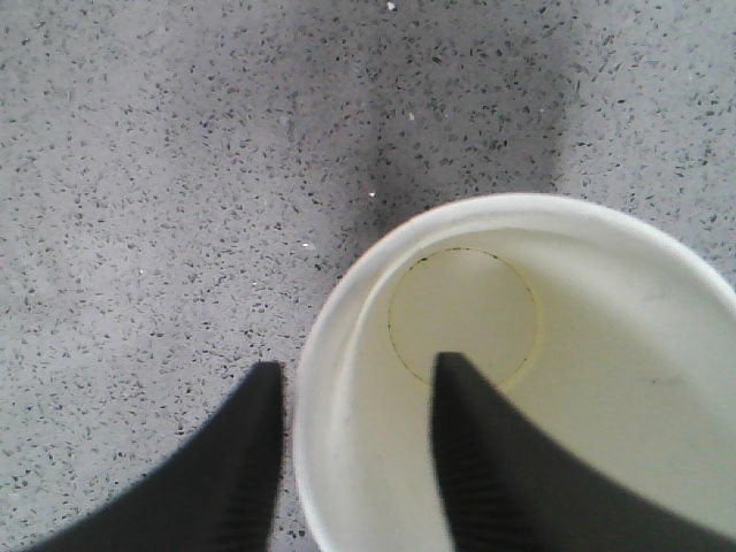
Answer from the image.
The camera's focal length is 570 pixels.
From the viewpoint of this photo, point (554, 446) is 3 in away.
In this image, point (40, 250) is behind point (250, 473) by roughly 6 in.
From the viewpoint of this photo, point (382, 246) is 5 in away.
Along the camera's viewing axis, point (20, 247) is 10 in out.
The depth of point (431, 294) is 9 in.
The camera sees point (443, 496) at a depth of 4 in.
